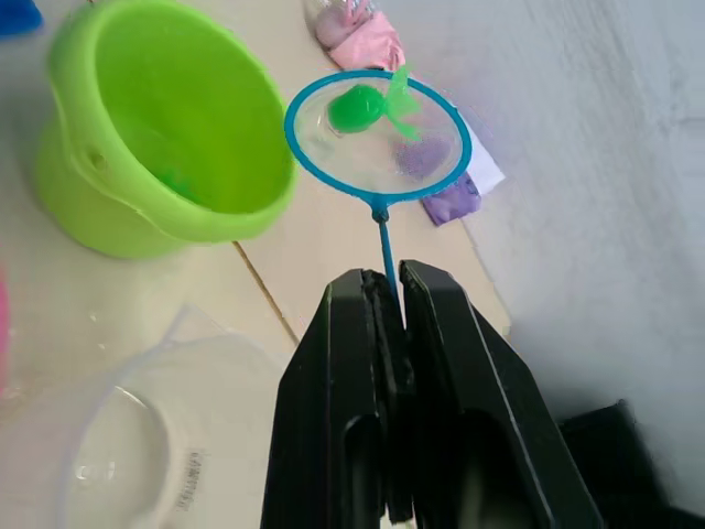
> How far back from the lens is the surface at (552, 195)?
22.5 inches.
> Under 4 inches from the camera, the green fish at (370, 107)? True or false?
False.
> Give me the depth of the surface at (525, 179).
22.7 inches.
